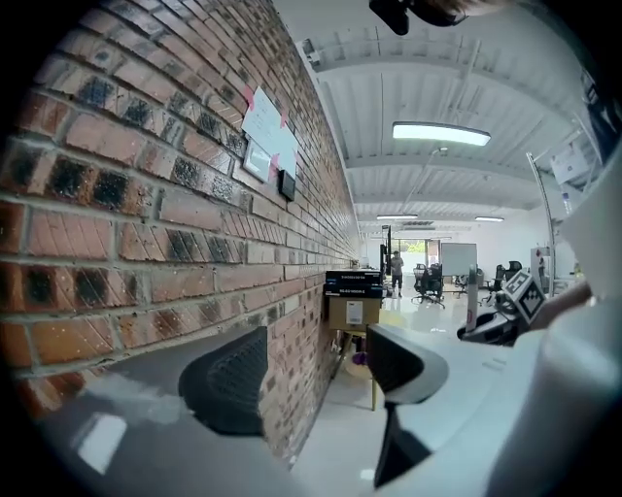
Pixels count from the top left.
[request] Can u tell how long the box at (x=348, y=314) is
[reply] about 31.5 cm
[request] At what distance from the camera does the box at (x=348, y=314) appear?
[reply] about 86.7 cm
